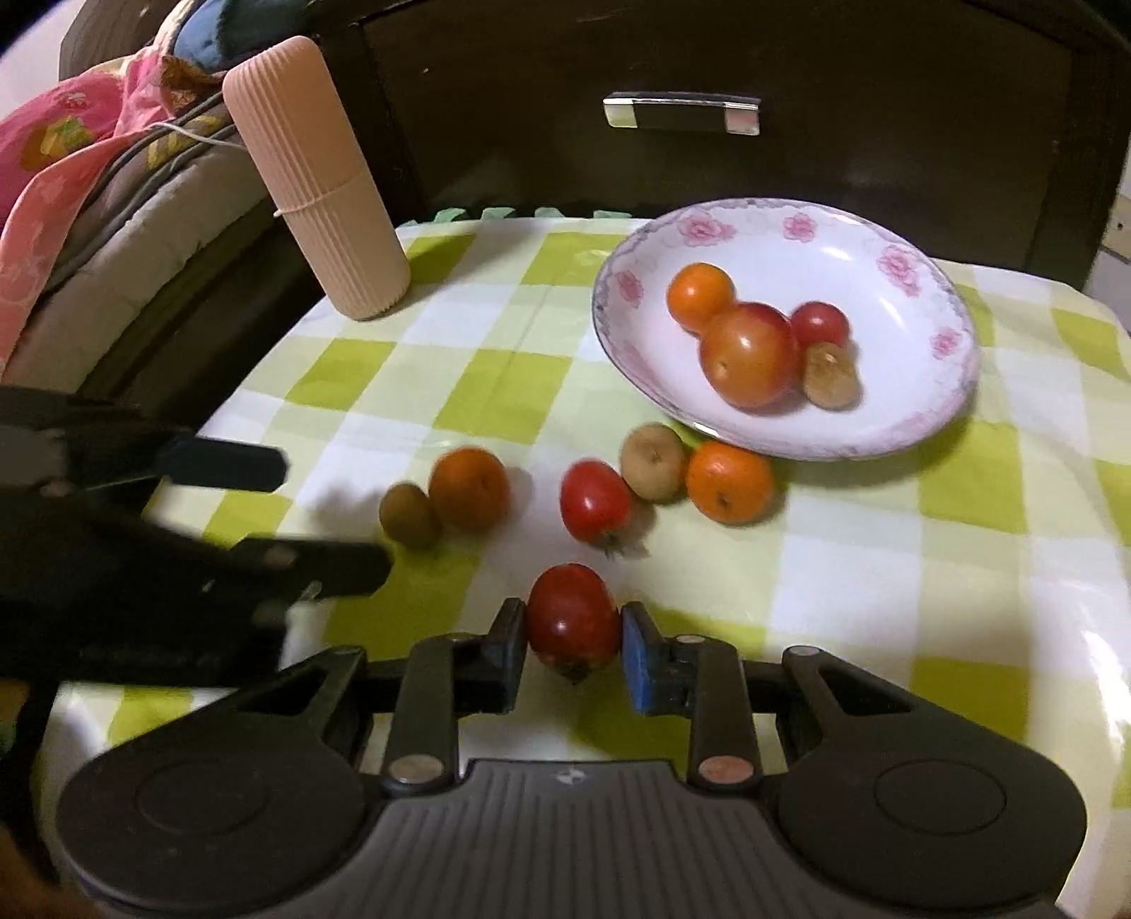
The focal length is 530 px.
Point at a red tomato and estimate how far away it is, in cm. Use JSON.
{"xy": [594, 493], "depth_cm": 19.2}
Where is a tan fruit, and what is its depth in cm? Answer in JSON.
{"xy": [654, 454], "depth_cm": 19.6}
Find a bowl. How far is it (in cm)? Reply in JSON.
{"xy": [787, 253], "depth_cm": 26.2}
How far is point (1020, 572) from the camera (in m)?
0.155
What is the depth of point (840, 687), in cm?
7.7
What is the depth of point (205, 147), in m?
0.243
